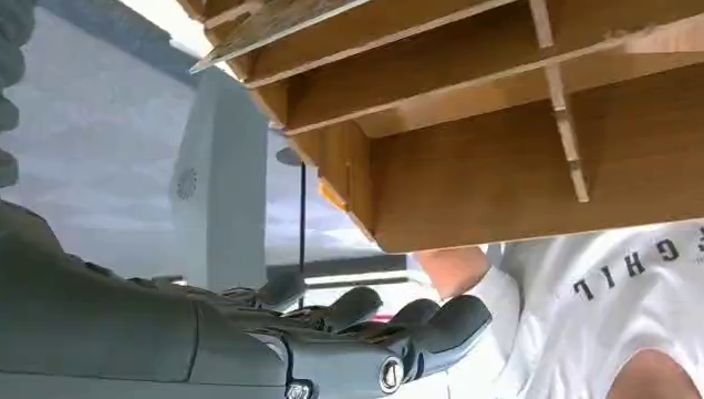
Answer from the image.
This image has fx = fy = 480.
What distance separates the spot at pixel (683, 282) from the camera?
66.2cm
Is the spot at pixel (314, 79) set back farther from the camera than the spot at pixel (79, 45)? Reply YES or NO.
NO
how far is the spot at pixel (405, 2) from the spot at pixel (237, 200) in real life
116.0cm
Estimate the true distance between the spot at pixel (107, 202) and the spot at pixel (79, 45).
172.9cm
